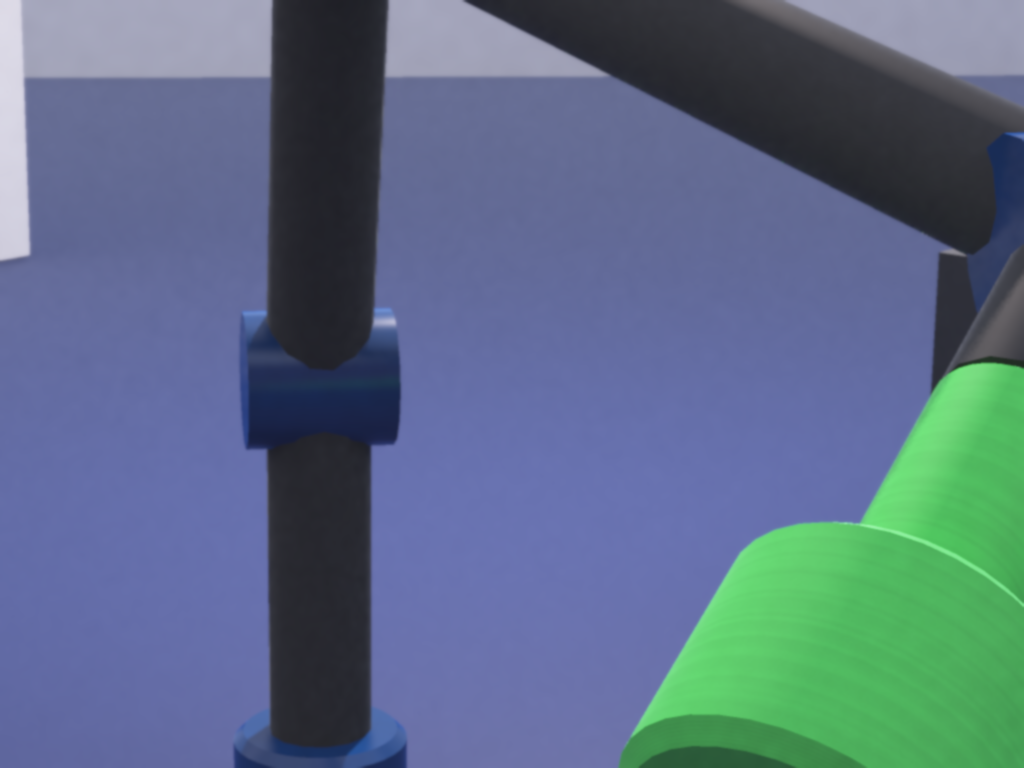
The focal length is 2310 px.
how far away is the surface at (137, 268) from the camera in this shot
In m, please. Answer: 2.10 m.
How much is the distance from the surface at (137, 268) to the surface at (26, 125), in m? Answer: 1.05 m.
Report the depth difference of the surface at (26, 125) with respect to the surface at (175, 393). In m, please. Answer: 1.44 m.
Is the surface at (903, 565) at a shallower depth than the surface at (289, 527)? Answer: Yes.
